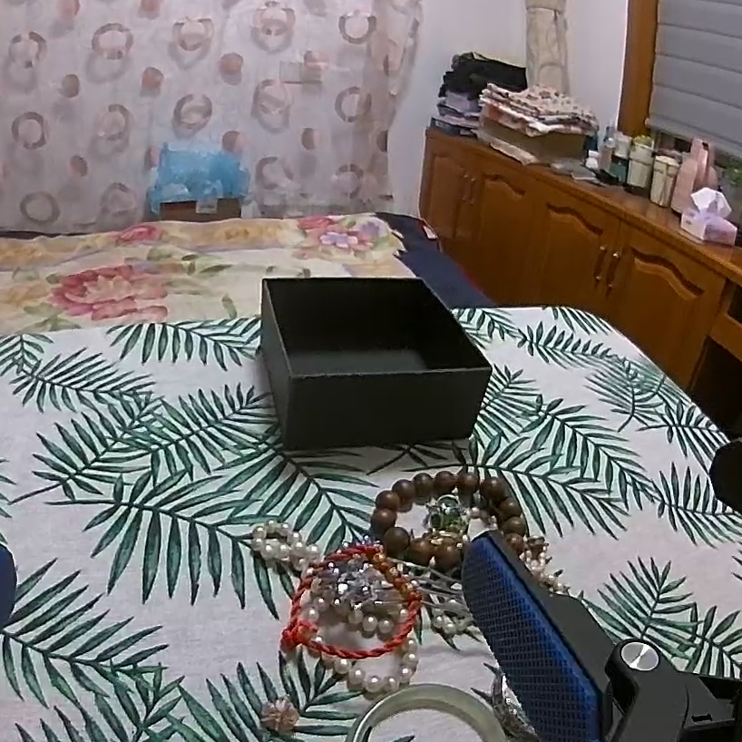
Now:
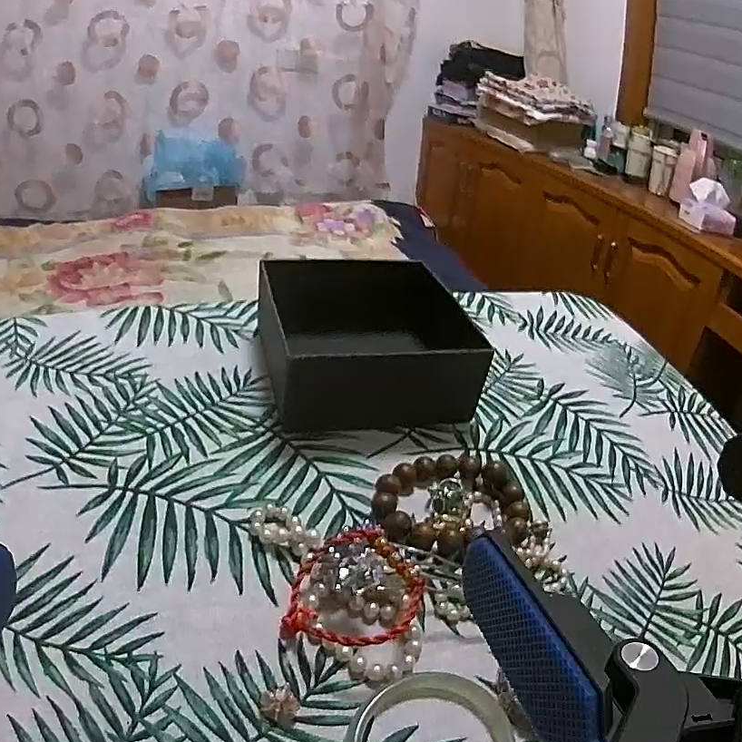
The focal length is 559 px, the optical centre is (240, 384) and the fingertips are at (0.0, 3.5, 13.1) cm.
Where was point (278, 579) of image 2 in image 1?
[279, 593]
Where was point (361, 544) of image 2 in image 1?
[360, 560]
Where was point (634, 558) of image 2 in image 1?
[629, 572]
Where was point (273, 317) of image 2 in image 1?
[275, 335]
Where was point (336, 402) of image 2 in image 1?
[338, 419]
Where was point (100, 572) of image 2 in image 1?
[106, 586]
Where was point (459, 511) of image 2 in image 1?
[457, 527]
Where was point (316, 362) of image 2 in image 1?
[317, 381]
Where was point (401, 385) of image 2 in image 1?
[401, 402]
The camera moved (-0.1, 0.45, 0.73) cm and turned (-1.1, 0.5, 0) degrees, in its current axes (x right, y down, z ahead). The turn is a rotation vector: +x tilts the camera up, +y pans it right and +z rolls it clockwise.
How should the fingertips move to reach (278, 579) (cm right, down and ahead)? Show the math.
Same point in image 1: (279, 593)
Lens distortion: small
Without the rotation = (279, 593) rotated by (1.1, -0.5, 0) degrees = (274, 581)
Shift in x = 274 - 278 = -4 px, too small to triangulate
Depth by eye: about 25.1 cm
Right of the camera: about 1.8 cm
Down from the camera: about 9.1 cm
From the fingertips = (right, down, depth) - fingertips = (1.8, 9.1, 25.1) - (0.0, 3.5, 13.1) = (1.8, 5.6, 12.0) cm
Would closing now pinch that exact spot? no
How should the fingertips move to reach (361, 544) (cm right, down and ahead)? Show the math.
Same point in image 1: (360, 560)
Lens distortion: small
Without the rotation = (360, 560) rotated by (1.1, -0.5, 0) degrees = (354, 548)
Shift in x = 354 - 361 = -7 px, too small to triangulate
Depth by eye: about 24.0 cm
Right of the camera: about 5.4 cm
Down from the camera: about 7.2 cm
From the fingertips = (right, down, depth) - fingertips = (5.4, 7.2, 24.0) - (0.0, 3.5, 13.1) = (5.4, 3.7, 10.9) cm
Would closing now pinch that exact spot? no
